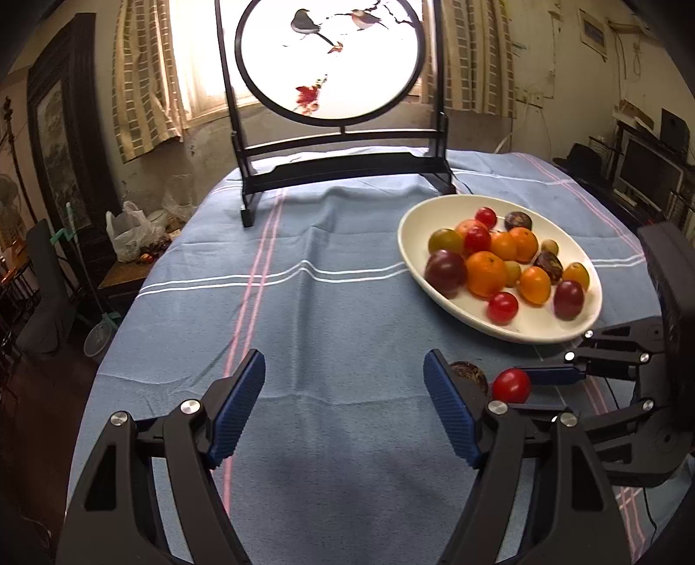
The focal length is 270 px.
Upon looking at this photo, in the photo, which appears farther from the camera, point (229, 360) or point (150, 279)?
point (150, 279)

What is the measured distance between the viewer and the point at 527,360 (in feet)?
0.617

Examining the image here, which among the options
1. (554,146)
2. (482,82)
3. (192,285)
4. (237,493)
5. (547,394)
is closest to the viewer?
(237,493)

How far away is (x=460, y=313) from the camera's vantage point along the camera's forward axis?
0.628 feet

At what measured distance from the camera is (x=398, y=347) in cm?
21.3

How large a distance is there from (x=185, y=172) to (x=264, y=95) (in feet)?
3.163

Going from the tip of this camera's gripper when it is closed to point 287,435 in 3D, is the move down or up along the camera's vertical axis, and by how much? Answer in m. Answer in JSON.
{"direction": "down", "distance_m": 0.069}

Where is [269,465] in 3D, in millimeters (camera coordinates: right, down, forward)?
(-50, 121, 146)

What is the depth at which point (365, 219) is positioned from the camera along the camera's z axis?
0.371m

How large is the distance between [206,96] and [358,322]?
1.268 metres

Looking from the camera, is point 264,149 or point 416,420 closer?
point 416,420

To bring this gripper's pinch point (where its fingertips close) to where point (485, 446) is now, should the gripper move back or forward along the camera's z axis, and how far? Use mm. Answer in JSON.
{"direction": "back", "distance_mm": 72}

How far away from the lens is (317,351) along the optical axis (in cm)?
21.2

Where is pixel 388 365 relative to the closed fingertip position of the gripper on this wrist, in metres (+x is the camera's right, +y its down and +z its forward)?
(0.036, 0.028, 0.071)

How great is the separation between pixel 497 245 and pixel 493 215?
8.4 centimetres

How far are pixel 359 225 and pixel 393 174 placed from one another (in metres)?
0.149

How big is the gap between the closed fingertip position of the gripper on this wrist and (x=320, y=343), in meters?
0.091

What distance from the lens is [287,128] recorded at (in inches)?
37.37

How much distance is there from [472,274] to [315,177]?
12.23 inches

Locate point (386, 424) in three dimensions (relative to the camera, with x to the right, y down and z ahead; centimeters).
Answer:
(3.0, 9.6, 16.6)

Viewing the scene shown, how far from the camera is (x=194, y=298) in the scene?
0.268m

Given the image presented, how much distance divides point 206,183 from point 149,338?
3.542 feet

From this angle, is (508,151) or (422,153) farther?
(508,151)

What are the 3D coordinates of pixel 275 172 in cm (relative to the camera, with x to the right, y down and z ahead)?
(-11.7, -19.3, 41.6)

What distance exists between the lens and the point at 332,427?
0.166m

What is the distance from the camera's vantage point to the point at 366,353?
21.1cm

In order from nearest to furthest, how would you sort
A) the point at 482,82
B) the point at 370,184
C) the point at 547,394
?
the point at 547,394, the point at 370,184, the point at 482,82
